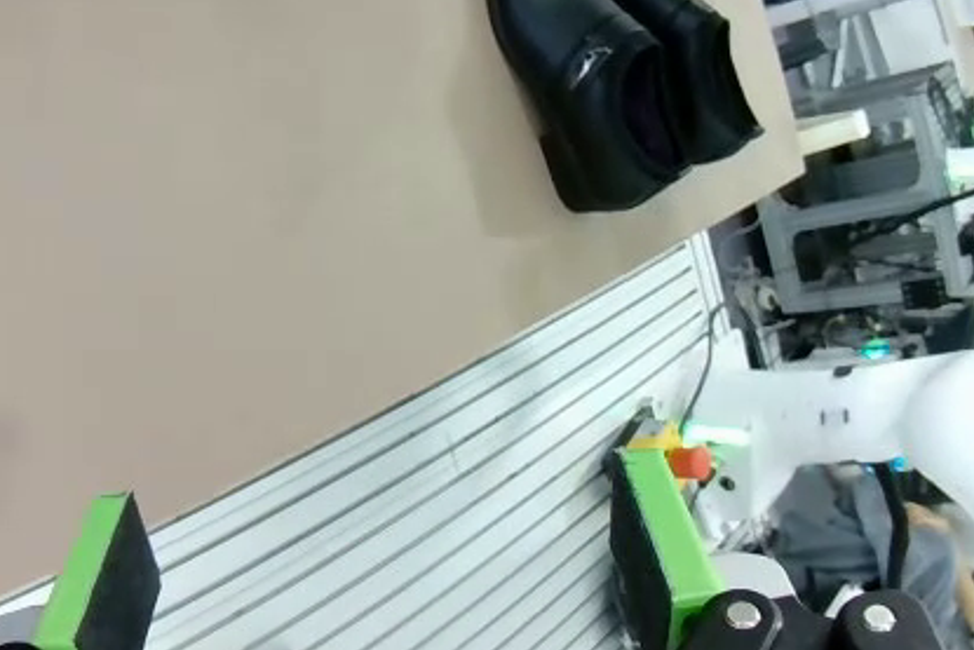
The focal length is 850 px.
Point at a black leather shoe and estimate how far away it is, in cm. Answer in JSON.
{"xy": [585, 62], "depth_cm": 61.4}
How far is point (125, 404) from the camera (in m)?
0.436
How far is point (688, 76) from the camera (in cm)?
71.4
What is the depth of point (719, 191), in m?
0.848
